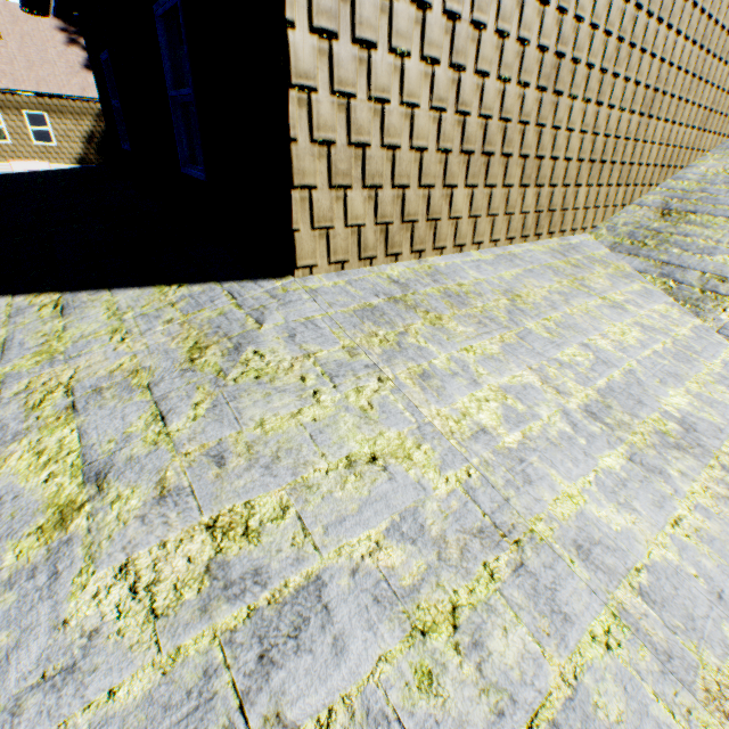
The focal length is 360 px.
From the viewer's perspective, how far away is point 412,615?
133 centimetres

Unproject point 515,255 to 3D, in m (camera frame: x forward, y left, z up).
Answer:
(4.32, -1.79, 1.29)

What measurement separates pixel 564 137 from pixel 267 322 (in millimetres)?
4191

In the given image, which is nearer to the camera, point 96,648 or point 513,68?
point 96,648

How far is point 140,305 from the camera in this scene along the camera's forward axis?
112 inches

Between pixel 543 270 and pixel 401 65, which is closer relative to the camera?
pixel 401 65

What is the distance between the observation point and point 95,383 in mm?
2104

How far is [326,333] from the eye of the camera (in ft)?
8.23

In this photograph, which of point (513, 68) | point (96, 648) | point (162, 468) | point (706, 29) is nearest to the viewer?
point (96, 648)

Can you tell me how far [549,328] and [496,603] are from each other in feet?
7.81

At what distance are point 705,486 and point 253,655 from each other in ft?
8.14

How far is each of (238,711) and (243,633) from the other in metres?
0.19

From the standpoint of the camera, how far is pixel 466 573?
4.83 feet

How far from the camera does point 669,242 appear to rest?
5078 millimetres

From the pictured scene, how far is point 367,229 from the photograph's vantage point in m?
3.18

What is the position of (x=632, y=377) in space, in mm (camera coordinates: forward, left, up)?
(2795, -2057, -100)

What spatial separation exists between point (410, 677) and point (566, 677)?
0.56 m

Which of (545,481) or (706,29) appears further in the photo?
(706,29)

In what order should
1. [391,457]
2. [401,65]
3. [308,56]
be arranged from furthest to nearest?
[401,65] → [308,56] → [391,457]

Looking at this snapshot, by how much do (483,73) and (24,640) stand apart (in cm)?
445

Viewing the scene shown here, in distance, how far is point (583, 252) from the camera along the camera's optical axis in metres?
4.91

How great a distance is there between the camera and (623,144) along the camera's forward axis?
5.10 meters

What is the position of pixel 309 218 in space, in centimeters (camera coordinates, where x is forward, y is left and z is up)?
(281, 43, 113)
